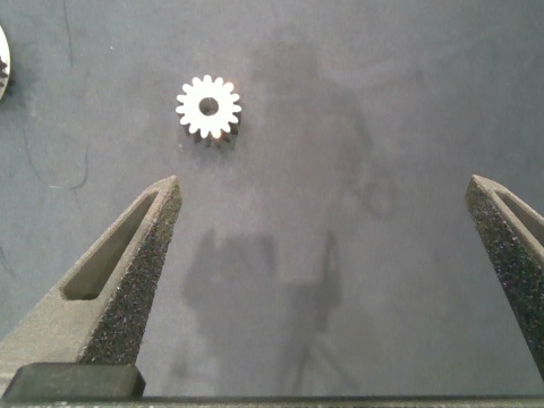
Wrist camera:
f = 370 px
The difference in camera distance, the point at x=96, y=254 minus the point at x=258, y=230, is -0.229 meters.
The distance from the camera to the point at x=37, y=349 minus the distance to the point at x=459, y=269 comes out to -0.267 meters.
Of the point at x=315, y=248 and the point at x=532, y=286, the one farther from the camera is the point at x=315, y=248.
